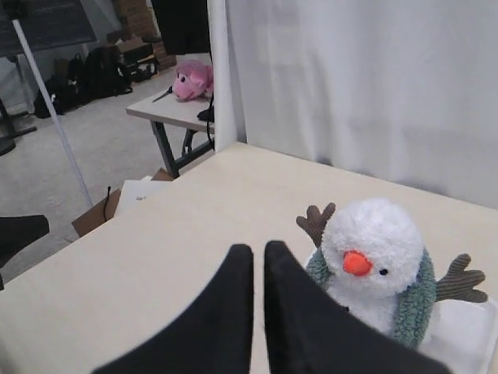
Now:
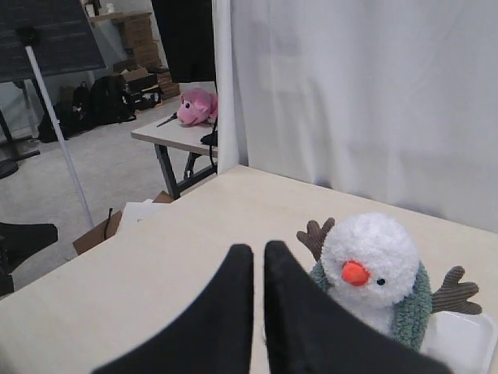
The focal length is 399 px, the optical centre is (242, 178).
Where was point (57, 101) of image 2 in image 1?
[51, 74]
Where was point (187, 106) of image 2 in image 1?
[182, 80]
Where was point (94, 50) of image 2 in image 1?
[84, 23]
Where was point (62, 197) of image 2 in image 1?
[60, 174]
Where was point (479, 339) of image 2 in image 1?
[483, 323]
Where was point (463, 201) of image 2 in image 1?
[468, 178]
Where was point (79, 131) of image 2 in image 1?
[74, 105]
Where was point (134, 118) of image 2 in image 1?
[130, 90]
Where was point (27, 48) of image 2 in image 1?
[14, 22]
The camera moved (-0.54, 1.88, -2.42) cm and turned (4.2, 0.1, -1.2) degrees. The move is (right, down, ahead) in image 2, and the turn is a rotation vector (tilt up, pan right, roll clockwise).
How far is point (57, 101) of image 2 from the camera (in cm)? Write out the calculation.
Match in image 1: (51, 74)
Lens distortion: small
With the camera's turn undone = (51, 74) rotated by (-4.2, -0.1, 1.2) degrees = (55, 101)
Disparity in x = 55 - 57 = -2 px, too small to triangulate
Depth by eye ≈ 427.0 cm
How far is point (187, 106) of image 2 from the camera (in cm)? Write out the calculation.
Match in image 1: (182, 80)
Lens distortion: small
With the camera's turn undone = (182, 80) rotated by (-4.2, -0.1, 1.2) degrees = (184, 109)
Disparity in x = 184 - 187 = -3 px, too small to triangulate
Depth by eye ≈ 140.9 cm
